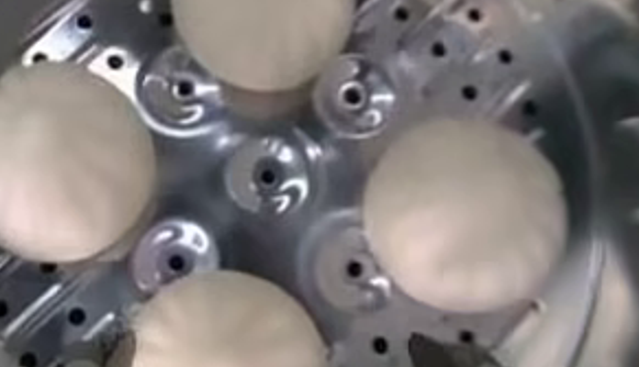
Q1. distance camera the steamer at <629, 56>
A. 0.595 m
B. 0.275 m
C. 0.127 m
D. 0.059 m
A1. B

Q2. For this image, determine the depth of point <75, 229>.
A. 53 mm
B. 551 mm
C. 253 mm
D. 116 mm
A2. C

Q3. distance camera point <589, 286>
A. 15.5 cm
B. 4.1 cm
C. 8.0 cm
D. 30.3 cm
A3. D

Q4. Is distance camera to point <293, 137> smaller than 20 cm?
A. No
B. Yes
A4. A

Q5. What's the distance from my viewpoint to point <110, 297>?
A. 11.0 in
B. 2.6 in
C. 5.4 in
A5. A

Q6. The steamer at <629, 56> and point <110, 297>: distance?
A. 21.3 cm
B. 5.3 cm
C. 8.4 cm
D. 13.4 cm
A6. A

